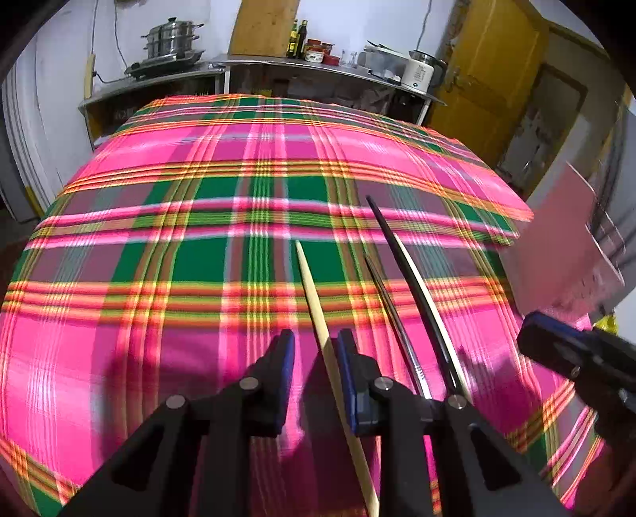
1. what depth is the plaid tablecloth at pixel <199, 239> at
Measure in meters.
0.153
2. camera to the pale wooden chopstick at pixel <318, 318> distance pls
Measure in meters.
0.135
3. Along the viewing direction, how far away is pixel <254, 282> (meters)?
0.143
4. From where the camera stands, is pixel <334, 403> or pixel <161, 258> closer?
pixel <334, 403>
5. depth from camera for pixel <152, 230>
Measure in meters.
0.149
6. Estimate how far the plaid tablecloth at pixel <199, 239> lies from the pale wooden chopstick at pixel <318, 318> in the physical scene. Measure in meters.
0.096
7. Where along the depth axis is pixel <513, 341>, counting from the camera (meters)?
0.152
